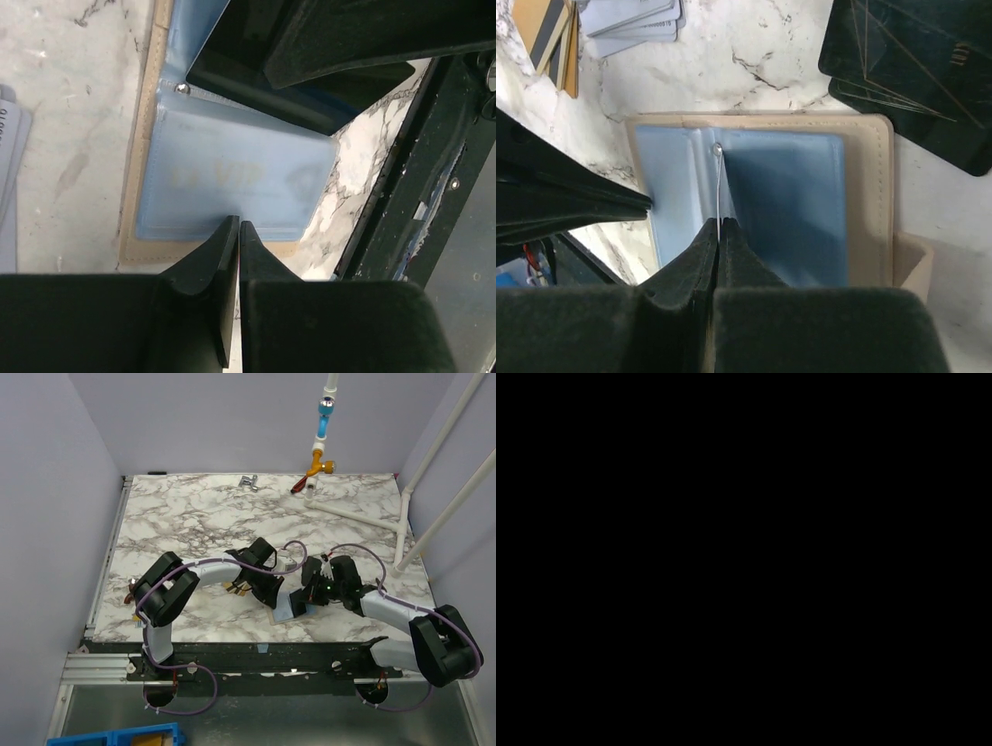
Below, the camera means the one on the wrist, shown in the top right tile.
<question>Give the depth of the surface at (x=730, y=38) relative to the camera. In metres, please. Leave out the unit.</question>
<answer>0.142</answer>
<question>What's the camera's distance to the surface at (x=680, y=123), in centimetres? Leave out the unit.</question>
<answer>17.9</answer>
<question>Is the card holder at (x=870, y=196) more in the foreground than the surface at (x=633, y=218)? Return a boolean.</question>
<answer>true</answer>
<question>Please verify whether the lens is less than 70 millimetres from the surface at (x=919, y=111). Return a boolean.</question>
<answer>false</answer>
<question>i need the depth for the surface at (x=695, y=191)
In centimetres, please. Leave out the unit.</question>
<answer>17.7</answer>
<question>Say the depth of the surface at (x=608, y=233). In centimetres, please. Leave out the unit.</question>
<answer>29.2</answer>
